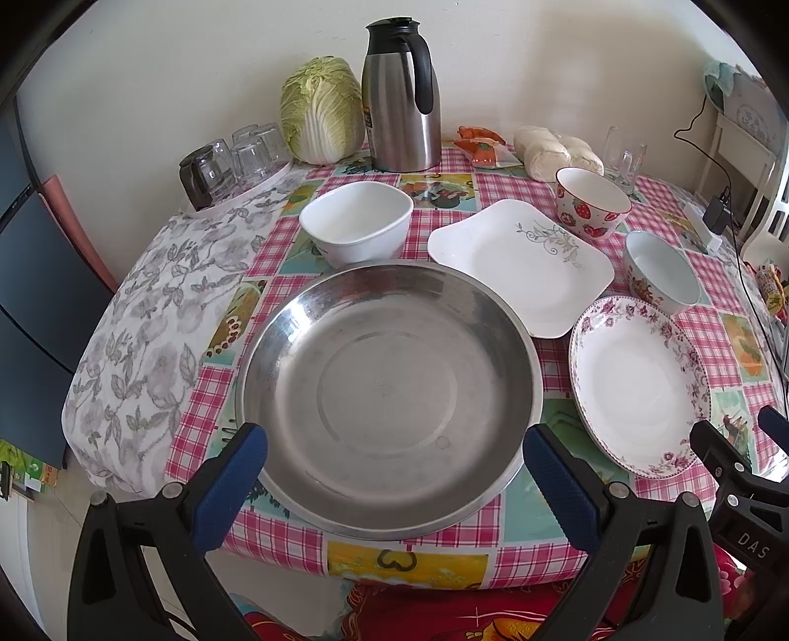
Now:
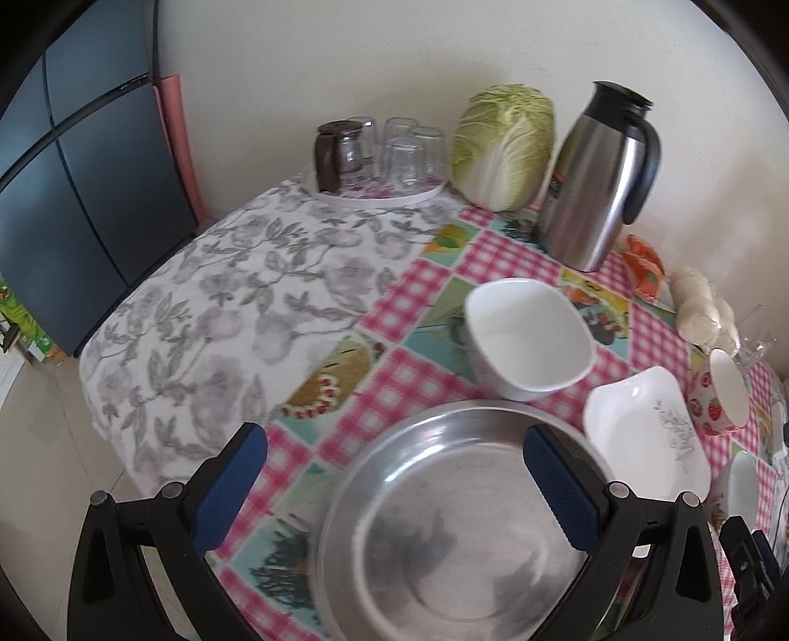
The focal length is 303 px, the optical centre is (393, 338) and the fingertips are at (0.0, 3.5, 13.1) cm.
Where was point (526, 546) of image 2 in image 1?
[425, 368]
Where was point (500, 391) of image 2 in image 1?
[344, 260]
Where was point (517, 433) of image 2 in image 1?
[374, 286]
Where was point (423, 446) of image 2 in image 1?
[303, 326]
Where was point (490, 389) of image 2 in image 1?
[339, 264]
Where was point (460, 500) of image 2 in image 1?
[350, 353]
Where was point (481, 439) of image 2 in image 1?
[349, 302]
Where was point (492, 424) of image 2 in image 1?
[350, 287]
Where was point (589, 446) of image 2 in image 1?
[443, 268]
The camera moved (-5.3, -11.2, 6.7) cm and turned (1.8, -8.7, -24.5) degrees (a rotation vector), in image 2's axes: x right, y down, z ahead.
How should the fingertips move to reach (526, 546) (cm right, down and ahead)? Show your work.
In image 1: (425, 368)
Lens distortion: too large to triangulate
Estimated depth: about 17.8 cm
Right of the camera: about 10.4 cm
Down from the camera: about 16.2 cm
From the fingertips = (right, down, depth) - fingertips = (10.4, 16.2, 17.8) - (0.0, 3.5, 13.1) = (10.4, 12.7, 4.7) cm
Between the fingers? no
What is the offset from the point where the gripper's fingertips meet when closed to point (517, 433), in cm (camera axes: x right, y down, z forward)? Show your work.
In image 1: (374, 286)
Lens distortion: too large to triangulate
Estimated depth: about 22.1 cm
Right of the camera: about 9.9 cm
Down from the camera: about 7.6 cm
From the fingertips = (right, down, depth) - fingertips = (9.9, 7.6, 22.1) - (0.0, 3.5, 13.1) = (9.9, 4.1, 9.0) cm
Between the fingers? no
